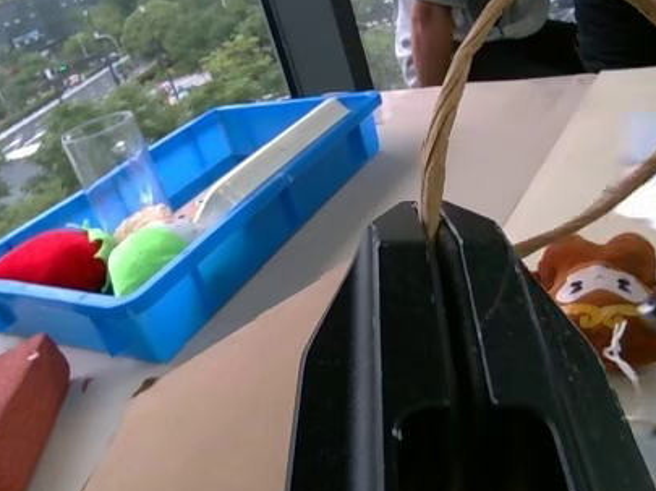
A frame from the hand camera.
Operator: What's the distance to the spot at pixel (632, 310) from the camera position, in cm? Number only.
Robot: 27.7
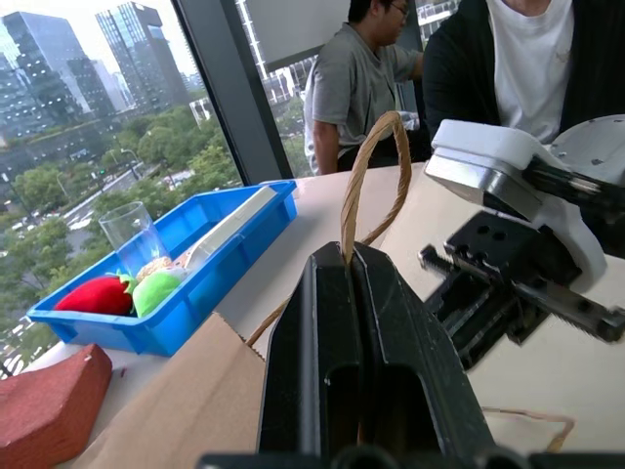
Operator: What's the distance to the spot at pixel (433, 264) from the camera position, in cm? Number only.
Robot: 21.0
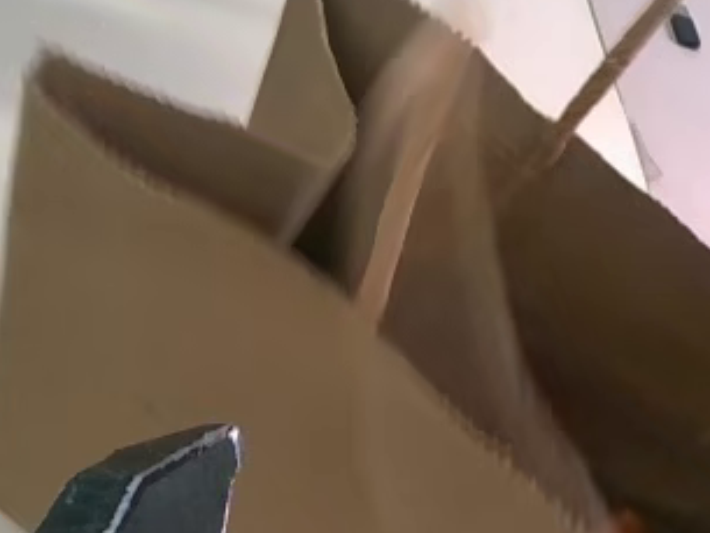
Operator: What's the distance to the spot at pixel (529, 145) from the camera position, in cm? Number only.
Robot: 20.7
